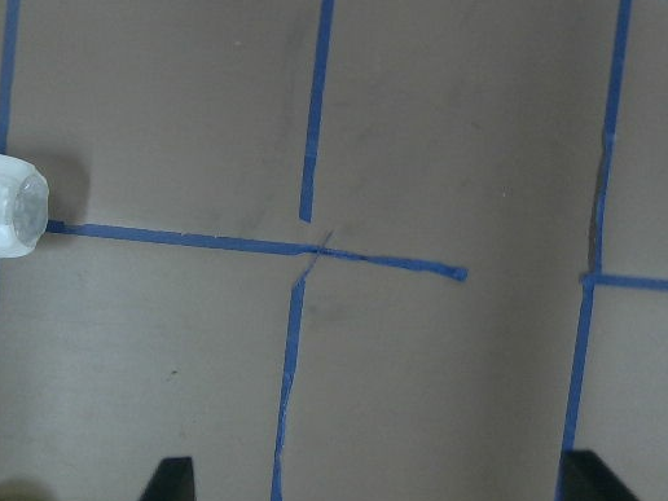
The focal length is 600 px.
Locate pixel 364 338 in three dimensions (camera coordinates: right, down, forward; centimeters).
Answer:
(2.5, 7.3, 49.6)

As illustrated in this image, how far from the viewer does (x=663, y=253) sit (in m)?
0.501

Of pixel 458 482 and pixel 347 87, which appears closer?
pixel 347 87

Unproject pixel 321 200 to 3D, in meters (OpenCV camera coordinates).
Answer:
(-0.010, -0.041, 0.485)

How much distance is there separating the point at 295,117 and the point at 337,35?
7.2cm

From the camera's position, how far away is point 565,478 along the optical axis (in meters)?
0.143

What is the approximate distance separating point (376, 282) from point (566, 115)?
20.5cm

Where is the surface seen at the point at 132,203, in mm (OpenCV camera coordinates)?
(-161, -37, 479)

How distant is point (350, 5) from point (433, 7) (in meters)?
0.066

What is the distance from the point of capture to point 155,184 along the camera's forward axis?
0.478 meters

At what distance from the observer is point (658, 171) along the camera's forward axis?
19.49 inches

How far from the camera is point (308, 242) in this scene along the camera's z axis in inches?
19.20

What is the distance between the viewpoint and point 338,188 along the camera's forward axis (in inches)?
19.09

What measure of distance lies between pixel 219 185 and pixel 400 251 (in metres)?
0.156

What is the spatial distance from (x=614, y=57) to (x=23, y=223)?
18.54 inches

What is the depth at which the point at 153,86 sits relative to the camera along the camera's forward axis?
472 millimetres

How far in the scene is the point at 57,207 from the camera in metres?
0.477

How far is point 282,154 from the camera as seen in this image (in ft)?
1.577

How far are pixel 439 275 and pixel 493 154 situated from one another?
10.7 centimetres

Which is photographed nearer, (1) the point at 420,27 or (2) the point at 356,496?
(1) the point at 420,27
